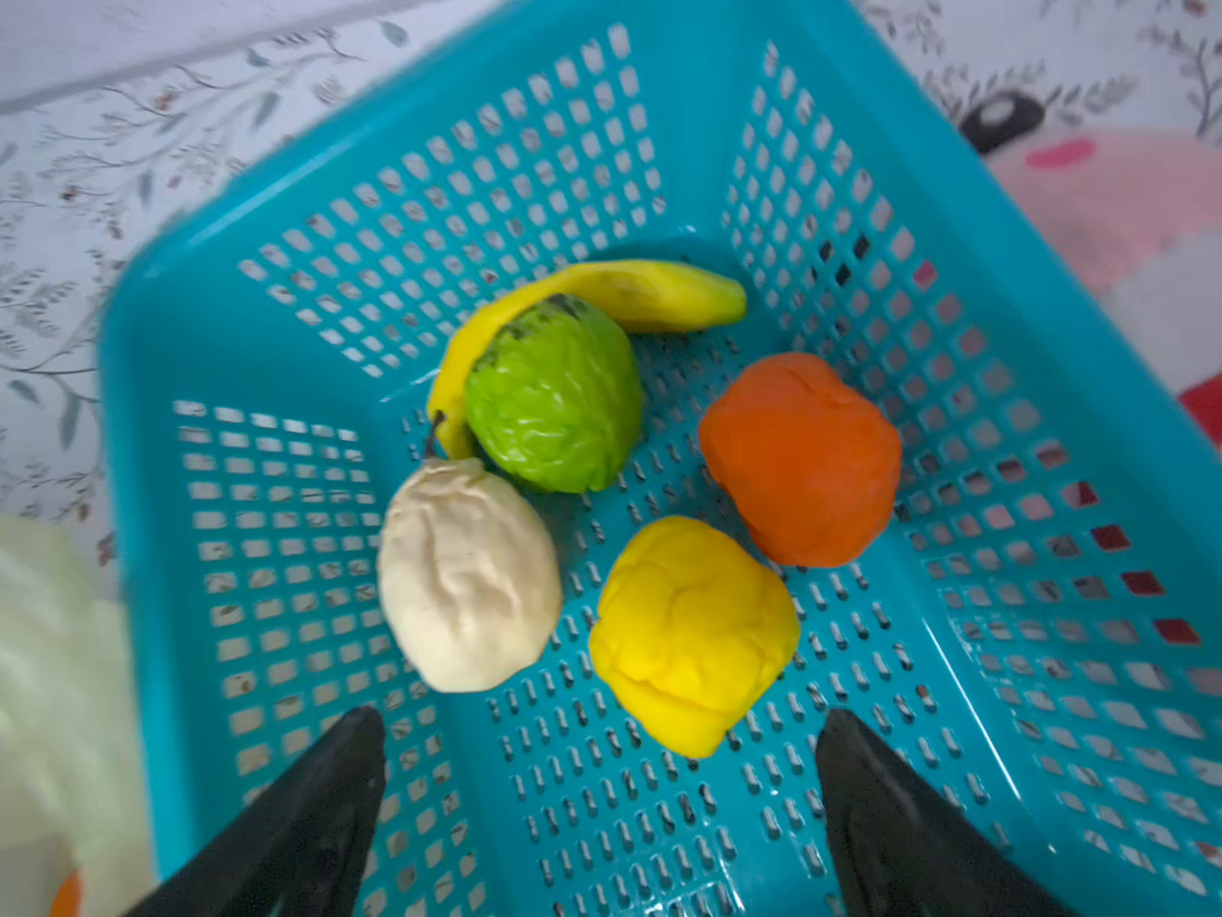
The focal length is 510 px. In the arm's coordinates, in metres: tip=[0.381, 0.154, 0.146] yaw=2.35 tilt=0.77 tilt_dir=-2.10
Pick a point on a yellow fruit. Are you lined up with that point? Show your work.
Yellow fruit: at (696, 635)
Spot straight below the gripper: (651, 682)
Gap right in the picture ≈ 0.014 m
Gap up in the picture ≈ 0.013 m
Picture right, in the arm's axes = (cos(yaw), sin(yaw)) = (cos(2.35), sin(2.35)) = (-0.703, 0.711)
Picture up, in the arm's axes = (-sin(yaw), cos(yaw)) = (-0.711, -0.703)
Move = gap right × picture right + gap up × picture up = 0.014 × (-0.703, 0.711) + 0.013 × (-0.711, -0.703) = (-0.019, 0.001) m
New position = tip + move = (0.381, 0.154) + (-0.019, 0.001) = (0.362, 0.155) m
Length of the move = √((-0.019)² + 0.001²) = 0.019 m
Lined up (within 0.02 m)? 0.019 < 0.02, so yes
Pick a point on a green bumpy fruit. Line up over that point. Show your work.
Green bumpy fruit: at (554, 390)
Spot straight below the gripper: (651, 682)
Gap right in the picture ≈ -0.030 m
Gap up in the picture ≈ 0.090 m
Picture right, in the arm's axes = (cos(yaw), sin(yaw)) = (cos(2.35), sin(2.35)) = (-0.703, 0.711)
Picture up, in the arm's axes = (-sin(yaw), cos(yaw)) = (-0.711, -0.703)
Move = gap right × picture right + gap up × picture up = -0.030 × (-0.703, 0.711) + 0.090 × (-0.711, -0.703) = (-0.043, -0.085) m
New position = tip + move = (0.381, 0.154) + (-0.043, -0.085) = (0.338, 0.069) m
Length of the move = √((-0.043)² + (-0.085)²) = 0.095 m
Already lined up (within 0.02 m)? 0.095 ≥ 0.02, so no
